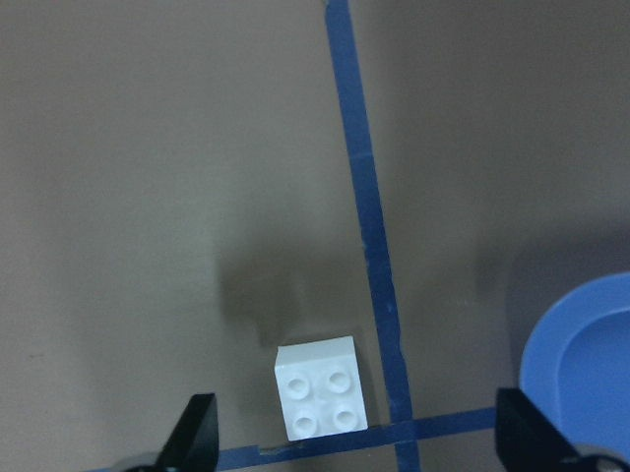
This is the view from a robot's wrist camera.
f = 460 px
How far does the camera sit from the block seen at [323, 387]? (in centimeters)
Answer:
Close to 17.7 cm.
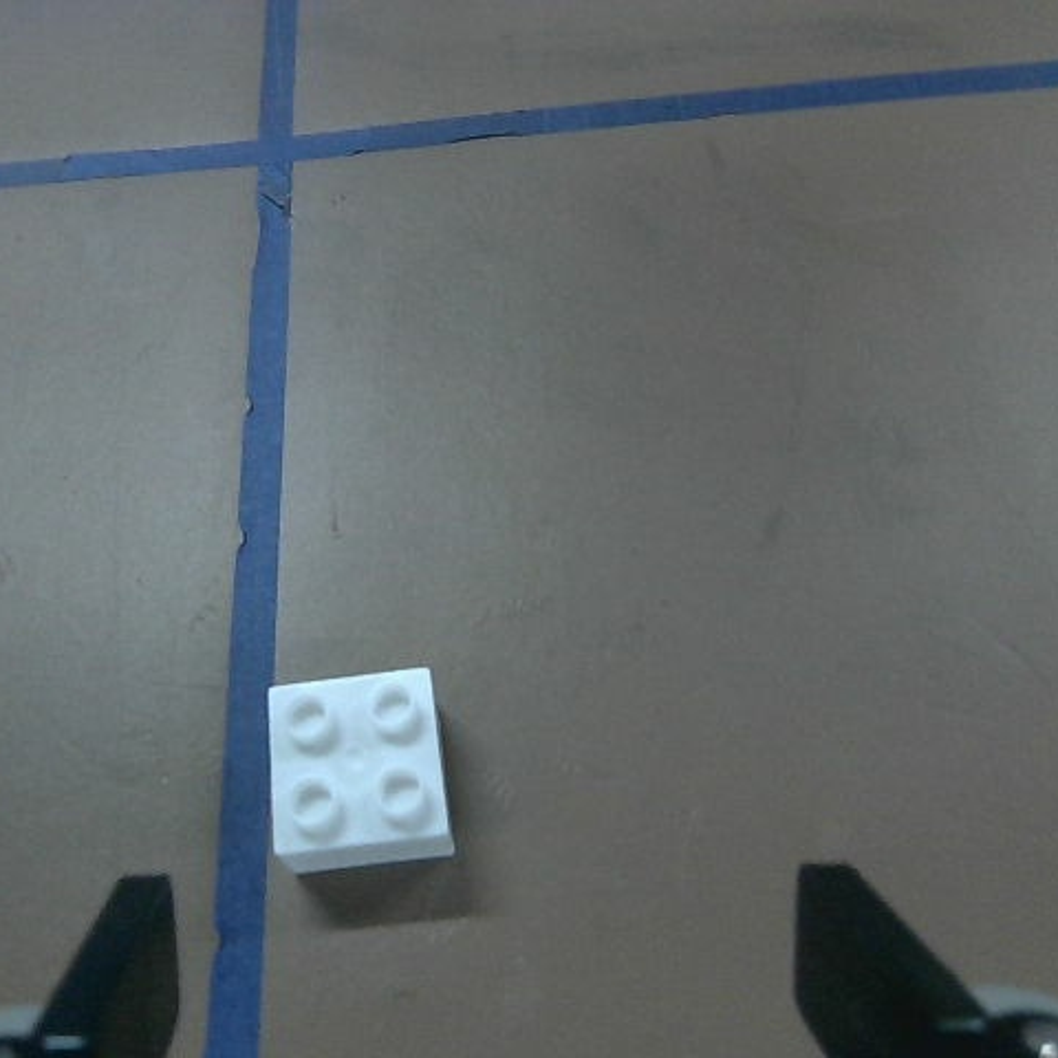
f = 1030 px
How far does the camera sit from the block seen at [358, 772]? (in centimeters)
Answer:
Close to 18.9 cm.
